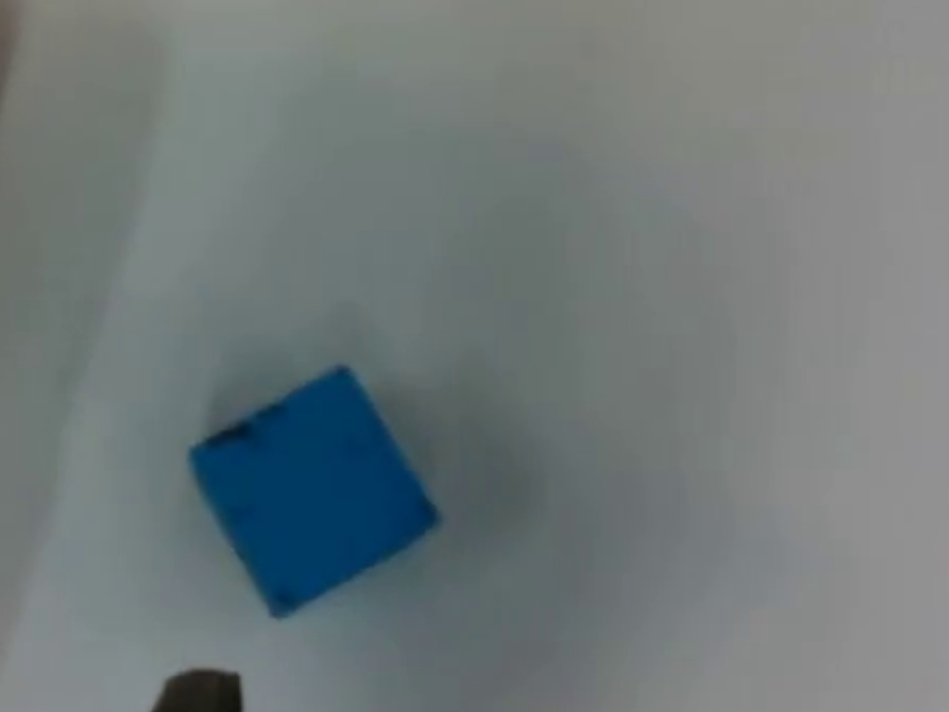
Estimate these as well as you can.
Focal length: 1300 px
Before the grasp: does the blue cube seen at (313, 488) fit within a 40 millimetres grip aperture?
no
